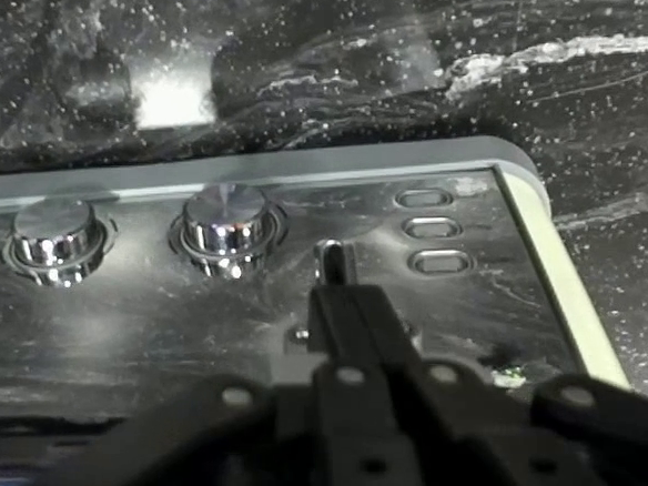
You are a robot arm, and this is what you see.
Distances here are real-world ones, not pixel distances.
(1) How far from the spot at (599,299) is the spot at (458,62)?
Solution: Straight-line distance, the spot at (458,62) to the spot at (599,299): 125 mm.
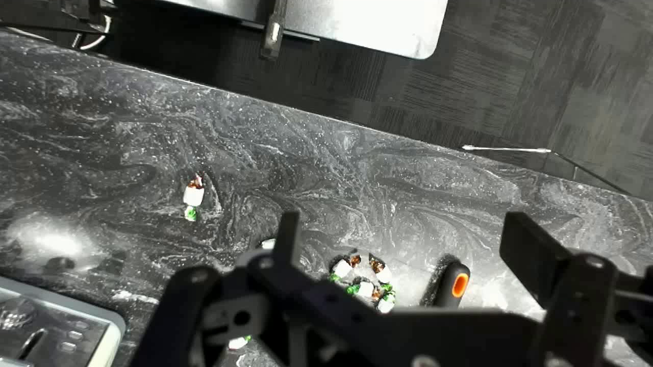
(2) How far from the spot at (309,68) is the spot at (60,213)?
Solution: Straight-line distance, the spot at (60,213) to the spot at (309,68): 960 mm.
